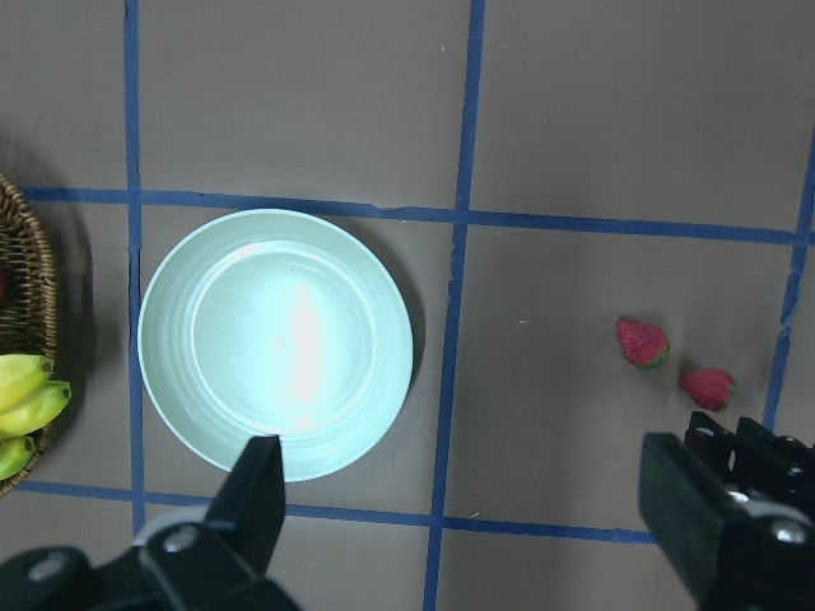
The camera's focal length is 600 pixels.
Prompt: How far must I push the gripper forward so the fingertips line up with the pale mint plate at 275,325 (inches)?
Response: 10.8

Prompt: left or right to line up w/ the pale mint plate?
Response: left

Prompt: how far left-right is the strawberry at 643,343 relative to the hand
In inches, please.
Response: 5.4 right

Prompt: If the hand keeps moving straight where it points, how far until the fingertips are level with the strawberry at 643,343 (inches)?
Response: 9.8

